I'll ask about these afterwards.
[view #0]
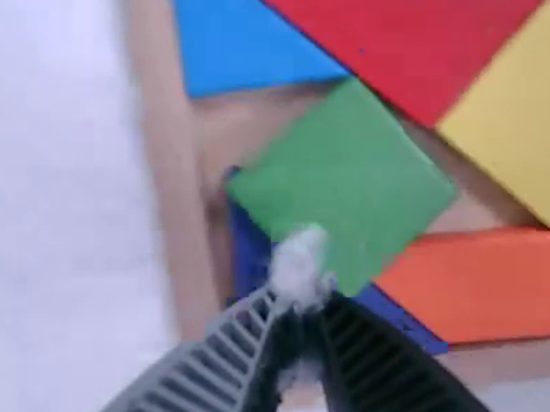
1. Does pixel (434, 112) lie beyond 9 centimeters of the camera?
yes
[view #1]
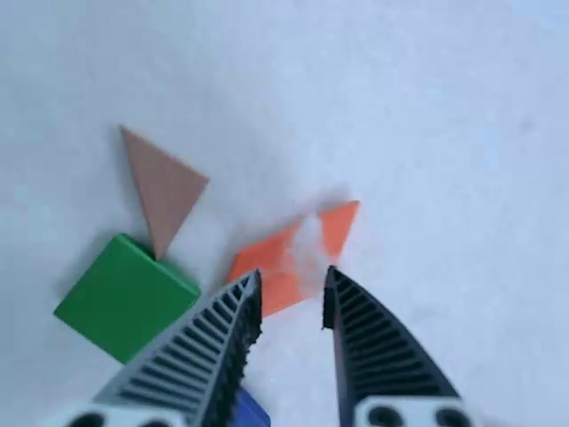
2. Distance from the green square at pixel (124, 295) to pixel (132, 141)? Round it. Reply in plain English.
Pixel (132, 141) and the green square at pixel (124, 295) are 5 centimeters apart.
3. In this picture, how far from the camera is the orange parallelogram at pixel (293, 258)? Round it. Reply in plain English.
In camera coordinates, the orange parallelogram at pixel (293, 258) has a depth of 14 centimeters.
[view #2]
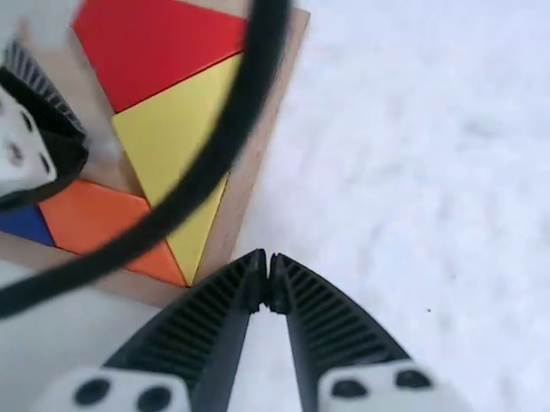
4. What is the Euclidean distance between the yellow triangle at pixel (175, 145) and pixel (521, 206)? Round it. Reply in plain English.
The distance from the yellow triangle at pixel (175, 145) to pixel (521, 206) is 13 centimeters.
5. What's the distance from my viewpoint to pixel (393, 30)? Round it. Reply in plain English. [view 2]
Relative to the camera, pixel (393, 30) sits at a depth of 16 centimeters.
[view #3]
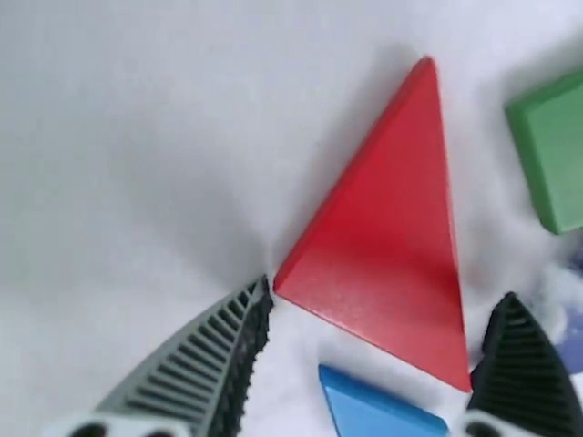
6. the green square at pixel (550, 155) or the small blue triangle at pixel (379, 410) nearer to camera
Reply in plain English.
In the comparison between the green square at pixel (550, 155) and the small blue triangle at pixel (379, 410), the closer to the camera is the green square.
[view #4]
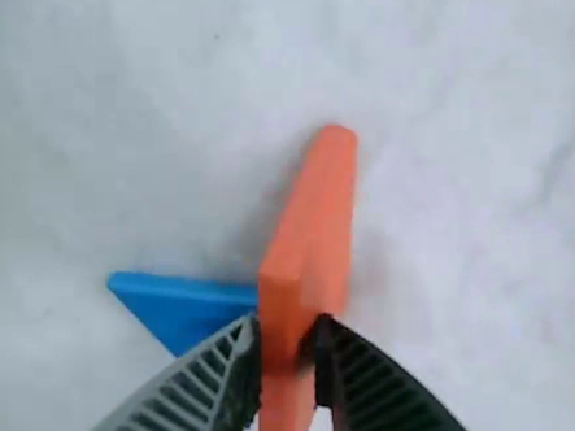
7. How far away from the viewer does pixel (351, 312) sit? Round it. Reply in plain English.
The camera is separated from pixel (351, 312) by 13 centimeters.
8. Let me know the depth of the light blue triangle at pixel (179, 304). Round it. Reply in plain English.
Seen from the camera, the light blue triangle at pixel (179, 304) lies at a depth of 13 centimeters.
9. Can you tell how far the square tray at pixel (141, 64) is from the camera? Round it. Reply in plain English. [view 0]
The depth of the square tray at pixel (141, 64) is 14 centimeters.
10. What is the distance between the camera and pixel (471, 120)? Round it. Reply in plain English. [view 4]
The depth at pixel (471, 120) is 12 centimeters.
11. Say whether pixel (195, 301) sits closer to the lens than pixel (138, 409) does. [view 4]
no
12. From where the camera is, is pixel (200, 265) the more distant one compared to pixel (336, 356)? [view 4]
yes
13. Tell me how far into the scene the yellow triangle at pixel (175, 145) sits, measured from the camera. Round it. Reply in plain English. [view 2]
The yellow triangle at pixel (175, 145) sits 15 centimeters from the camera.
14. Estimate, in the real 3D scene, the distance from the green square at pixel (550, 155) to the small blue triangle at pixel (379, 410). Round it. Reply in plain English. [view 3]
A straight line from the green square at pixel (550, 155) to the small blue triangle at pixel (379, 410) would be 9 centimeters long.
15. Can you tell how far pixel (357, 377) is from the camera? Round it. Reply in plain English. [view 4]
The depth of pixel (357, 377) is 10 centimeters.
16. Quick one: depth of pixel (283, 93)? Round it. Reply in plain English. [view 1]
Along the camera's viewing axis, pixel (283, 93) is 15 centimeters out.
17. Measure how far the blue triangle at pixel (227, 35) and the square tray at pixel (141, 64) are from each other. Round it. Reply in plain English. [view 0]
Going straight from the blue triangle at pixel (227, 35) to the square tray at pixel (141, 64) covers 2 centimeters.
